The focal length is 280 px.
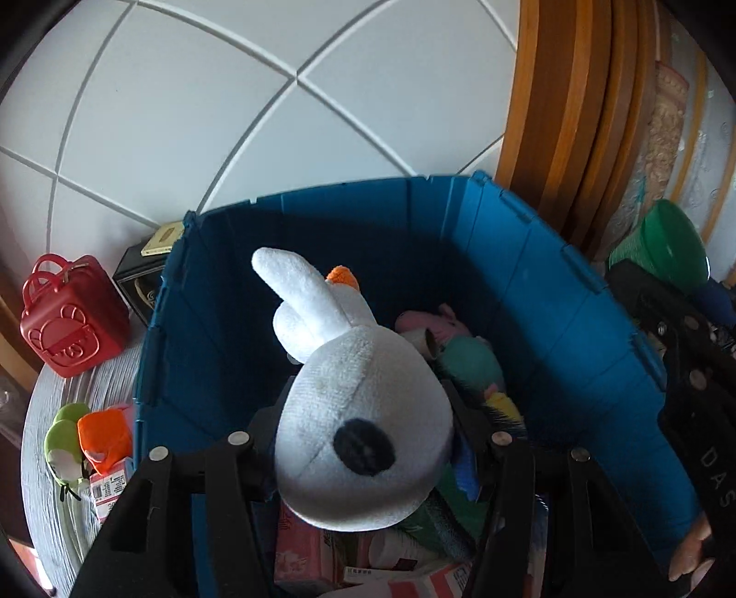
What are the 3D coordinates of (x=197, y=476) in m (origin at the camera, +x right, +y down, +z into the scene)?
(-0.049, 0.048, 0.060)

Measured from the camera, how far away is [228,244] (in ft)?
1.049

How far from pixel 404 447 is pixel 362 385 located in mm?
22

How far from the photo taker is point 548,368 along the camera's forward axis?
0.279 meters

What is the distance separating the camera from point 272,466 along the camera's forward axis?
0.073 m

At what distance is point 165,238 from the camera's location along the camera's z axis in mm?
440

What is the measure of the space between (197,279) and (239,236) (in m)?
0.094

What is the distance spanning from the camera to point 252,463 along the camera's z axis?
2.71 inches

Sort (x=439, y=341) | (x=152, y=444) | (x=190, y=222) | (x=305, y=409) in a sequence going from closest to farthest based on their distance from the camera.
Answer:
(x=305, y=409) < (x=152, y=444) < (x=190, y=222) < (x=439, y=341)

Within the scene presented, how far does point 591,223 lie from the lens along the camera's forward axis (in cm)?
63.8

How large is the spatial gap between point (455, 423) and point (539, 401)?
288 millimetres

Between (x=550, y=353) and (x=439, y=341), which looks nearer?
(x=550, y=353)

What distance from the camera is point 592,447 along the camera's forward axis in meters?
0.208

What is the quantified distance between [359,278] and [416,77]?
42.1 cm

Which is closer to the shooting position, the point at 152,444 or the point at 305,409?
the point at 305,409

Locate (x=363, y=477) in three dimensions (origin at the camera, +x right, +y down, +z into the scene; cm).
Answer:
(-0.1, 4.4, 6.6)

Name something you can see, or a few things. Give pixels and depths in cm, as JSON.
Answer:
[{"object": "white plush toy", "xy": [363, 422], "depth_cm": 7.1}, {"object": "open blue container", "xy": [543, 285], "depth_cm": 27.3}, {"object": "pink plush", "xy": [437, 324], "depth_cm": 39.4}]

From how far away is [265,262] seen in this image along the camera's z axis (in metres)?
0.088
